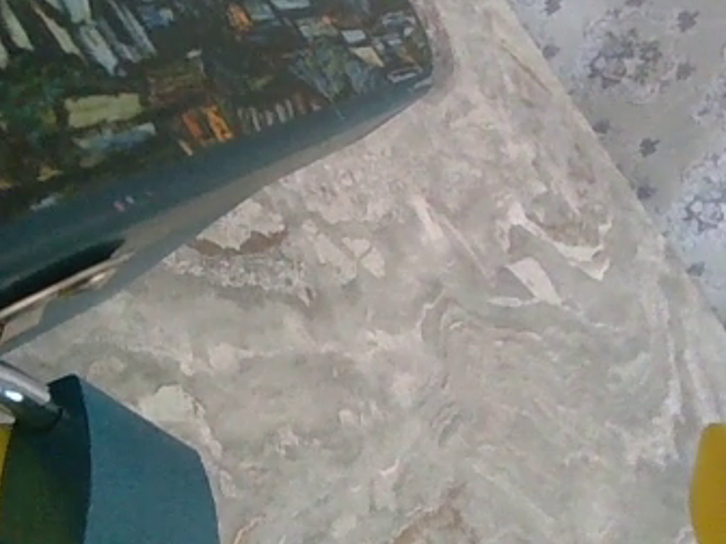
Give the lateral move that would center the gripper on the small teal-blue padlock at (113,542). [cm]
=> Left: 2.4 centimeters.
